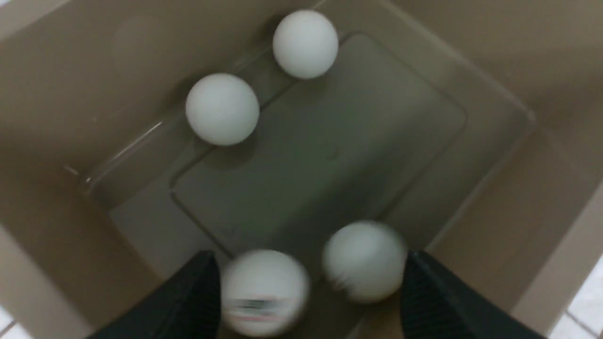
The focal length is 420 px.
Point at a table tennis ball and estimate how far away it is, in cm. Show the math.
Location: (223, 105)
Edges: (189, 92), (255, 126)
Size in the image = sqrt((255 - 189)^2 + (126 - 92)^2) = 74 px
Actual size ≈ 4.0 cm
Depth = focal length * actual size / size in the image = 420 * 4.0 / 74 = 22.7 cm
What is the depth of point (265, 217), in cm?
23.8
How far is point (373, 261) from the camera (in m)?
0.199
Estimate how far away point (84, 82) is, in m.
0.203
